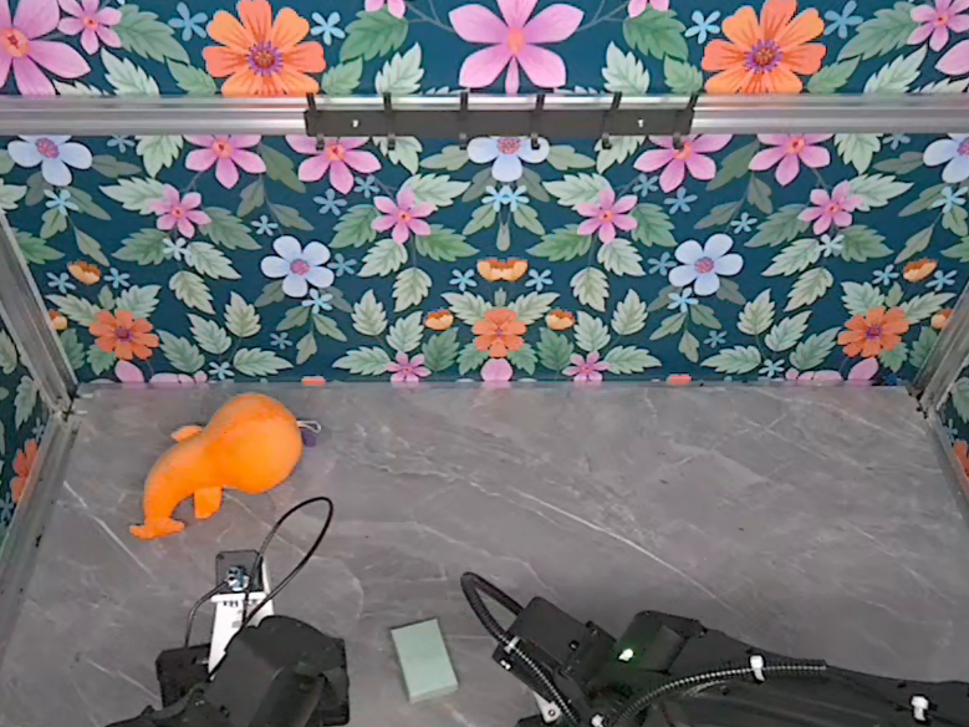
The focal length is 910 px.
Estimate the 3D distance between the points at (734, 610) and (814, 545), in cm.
14.1
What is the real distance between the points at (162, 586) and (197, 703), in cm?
50.9
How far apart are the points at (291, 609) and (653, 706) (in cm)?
53.3
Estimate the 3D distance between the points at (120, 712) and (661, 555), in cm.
61.9
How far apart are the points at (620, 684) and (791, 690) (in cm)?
11.7
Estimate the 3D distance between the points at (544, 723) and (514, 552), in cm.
31.6
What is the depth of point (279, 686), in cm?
54.7
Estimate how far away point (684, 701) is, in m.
0.574
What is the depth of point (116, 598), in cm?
103.0
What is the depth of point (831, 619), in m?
1.014
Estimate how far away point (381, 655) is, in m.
0.984
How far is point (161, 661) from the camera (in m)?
0.683
